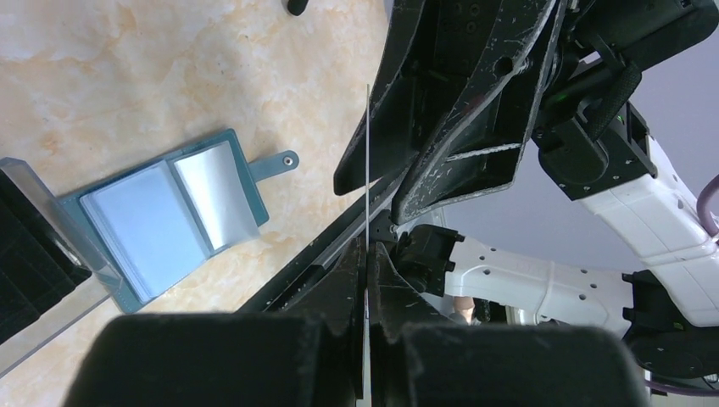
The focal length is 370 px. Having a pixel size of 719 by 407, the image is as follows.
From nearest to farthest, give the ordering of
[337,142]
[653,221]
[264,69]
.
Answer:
1. [653,221]
2. [264,69]
3. [337,142]

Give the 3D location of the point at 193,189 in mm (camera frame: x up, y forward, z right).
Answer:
(12, 325, -153)

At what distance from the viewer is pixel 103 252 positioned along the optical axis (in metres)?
0.273

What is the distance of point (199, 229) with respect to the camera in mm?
329

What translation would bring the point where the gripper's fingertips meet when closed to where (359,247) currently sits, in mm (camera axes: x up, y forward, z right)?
(4, -17, -2)

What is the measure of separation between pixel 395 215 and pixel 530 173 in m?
0.611

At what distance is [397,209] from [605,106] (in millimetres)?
175

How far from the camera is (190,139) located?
332 millimetres

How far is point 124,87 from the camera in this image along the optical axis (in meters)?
0.285

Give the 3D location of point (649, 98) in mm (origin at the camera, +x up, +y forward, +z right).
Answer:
(152, 525, 411)

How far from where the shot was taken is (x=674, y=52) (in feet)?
0.694

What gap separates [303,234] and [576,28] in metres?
0.348

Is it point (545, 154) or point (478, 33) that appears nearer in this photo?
point (478, 33)

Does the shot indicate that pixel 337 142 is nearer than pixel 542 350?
No

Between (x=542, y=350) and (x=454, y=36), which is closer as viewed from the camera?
(x=542, y=350)

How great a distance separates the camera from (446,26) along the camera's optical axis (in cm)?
18.2

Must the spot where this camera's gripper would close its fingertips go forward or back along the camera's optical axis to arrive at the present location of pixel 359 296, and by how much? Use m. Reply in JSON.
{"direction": "back", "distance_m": 0.059}

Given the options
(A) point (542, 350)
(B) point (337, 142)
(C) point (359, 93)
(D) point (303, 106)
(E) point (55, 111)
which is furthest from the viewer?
(C) point (359, 93)

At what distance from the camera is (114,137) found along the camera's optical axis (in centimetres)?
28.0

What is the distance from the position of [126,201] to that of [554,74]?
0.317 m

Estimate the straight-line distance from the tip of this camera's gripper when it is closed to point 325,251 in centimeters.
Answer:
35.5

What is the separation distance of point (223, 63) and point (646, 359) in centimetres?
50.9

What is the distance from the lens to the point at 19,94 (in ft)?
0.769

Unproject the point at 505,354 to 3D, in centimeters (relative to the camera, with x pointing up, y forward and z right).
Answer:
(-1.3, 3.1, 1.2)

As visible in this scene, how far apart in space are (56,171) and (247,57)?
0.205 meters

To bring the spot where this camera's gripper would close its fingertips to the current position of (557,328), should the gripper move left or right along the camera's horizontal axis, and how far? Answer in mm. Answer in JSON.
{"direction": "right", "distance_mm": 17}

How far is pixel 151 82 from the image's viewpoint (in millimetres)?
302
